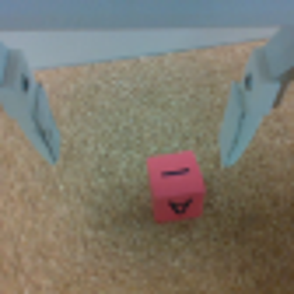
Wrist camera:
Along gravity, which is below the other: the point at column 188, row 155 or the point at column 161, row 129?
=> the point at column 161, row 129
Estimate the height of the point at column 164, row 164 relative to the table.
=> about 36 mm
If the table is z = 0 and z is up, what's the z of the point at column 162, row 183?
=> about 36 mm
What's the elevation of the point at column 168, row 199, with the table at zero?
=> about 32 mm
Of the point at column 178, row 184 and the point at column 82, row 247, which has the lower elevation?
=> the point at column 82, row 247
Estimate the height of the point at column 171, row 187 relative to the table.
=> about 36 mm
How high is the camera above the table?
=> about 241 mm
